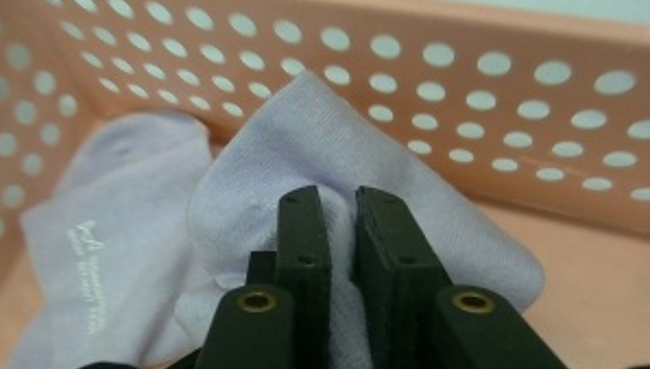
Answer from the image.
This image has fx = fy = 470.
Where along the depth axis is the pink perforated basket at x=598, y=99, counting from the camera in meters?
About 0.132 m.
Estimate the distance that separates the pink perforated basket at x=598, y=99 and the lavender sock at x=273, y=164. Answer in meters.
About 0.089 m.
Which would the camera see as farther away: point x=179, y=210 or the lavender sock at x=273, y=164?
Point x=179, y=210.
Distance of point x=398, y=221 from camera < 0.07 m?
No.
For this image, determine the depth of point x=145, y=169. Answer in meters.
About 0.181 m.
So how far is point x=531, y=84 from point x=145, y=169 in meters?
About 0.137 m.
